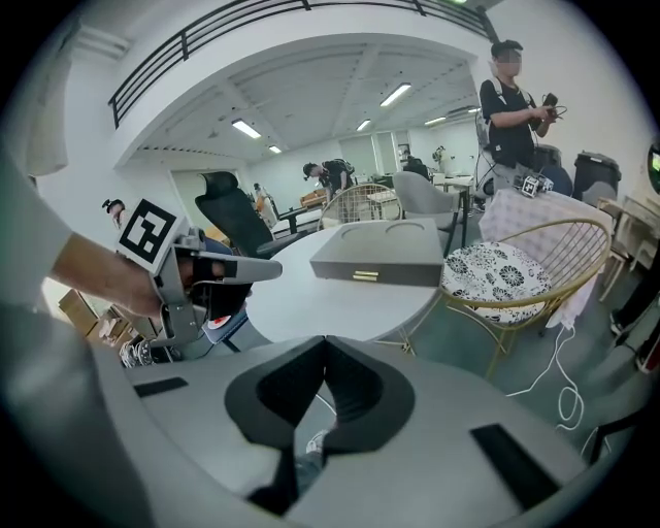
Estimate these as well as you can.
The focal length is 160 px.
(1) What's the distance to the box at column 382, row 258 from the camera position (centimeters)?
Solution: roughly 24.7 centimeters
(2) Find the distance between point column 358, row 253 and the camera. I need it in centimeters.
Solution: roughly 28.5 centimeters
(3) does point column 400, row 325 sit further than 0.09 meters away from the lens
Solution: yes
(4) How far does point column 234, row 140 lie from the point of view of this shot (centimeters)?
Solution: roughly 308.6 centimeters
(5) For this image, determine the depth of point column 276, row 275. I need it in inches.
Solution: roughly 8.0 inches
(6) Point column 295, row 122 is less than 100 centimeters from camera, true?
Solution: no
